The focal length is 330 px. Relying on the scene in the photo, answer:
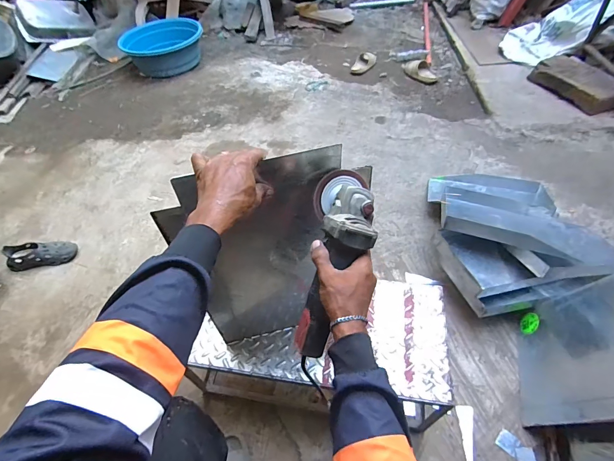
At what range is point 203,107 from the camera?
2239mm

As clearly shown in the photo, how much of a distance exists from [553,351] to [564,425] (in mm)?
226

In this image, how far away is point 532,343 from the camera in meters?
1.062

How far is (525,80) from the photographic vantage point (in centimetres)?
206.1

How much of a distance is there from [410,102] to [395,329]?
169.0 cm

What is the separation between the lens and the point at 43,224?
5.238 feet

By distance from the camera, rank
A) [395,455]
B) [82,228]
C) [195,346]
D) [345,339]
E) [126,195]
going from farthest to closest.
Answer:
[126,195] > [82,228] > [195,346] > [345,339] > [395,455]

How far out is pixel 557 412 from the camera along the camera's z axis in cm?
90.3

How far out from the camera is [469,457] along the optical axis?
2.959 ft

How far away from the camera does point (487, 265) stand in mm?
1182

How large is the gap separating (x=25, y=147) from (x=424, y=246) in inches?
96.83

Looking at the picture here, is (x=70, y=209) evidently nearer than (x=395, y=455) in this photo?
No

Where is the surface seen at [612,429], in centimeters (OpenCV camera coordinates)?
(74.5, 48.7, 80.9)

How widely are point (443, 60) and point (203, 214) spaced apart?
2.571m

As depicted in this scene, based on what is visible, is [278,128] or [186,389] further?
[278,128]

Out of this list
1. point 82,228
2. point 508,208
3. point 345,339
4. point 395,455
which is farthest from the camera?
point 82,228

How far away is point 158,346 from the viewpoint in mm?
285

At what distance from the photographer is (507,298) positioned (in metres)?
1.096

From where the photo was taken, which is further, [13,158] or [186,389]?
[13,158]

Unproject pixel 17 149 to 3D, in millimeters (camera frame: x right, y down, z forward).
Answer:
(-1850, -517, 2066)

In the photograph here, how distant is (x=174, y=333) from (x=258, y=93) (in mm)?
2260

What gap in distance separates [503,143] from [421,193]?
600mm

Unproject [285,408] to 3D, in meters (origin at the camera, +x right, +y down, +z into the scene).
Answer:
(-0.066, 0.548, 0.996)
